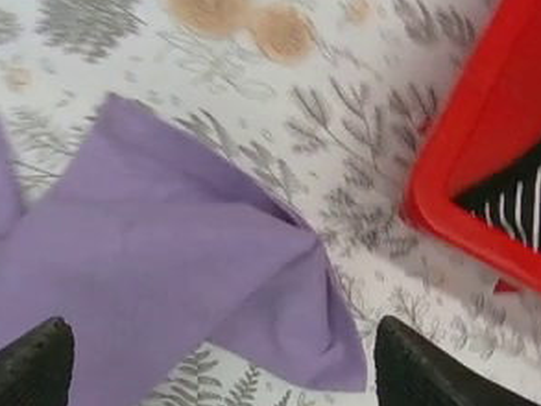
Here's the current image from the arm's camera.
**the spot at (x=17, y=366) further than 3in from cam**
yes

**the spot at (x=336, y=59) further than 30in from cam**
no

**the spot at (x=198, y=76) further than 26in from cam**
no

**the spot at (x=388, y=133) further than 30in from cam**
no

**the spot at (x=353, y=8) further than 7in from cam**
yes

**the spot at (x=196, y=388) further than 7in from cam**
yes

